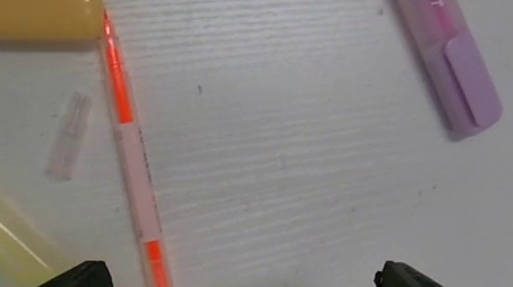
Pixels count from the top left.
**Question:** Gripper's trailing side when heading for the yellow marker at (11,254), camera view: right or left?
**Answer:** right

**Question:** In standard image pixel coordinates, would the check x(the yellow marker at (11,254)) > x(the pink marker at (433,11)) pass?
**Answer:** no

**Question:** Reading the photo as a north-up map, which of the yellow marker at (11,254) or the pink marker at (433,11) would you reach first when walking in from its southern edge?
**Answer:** the yellow marker

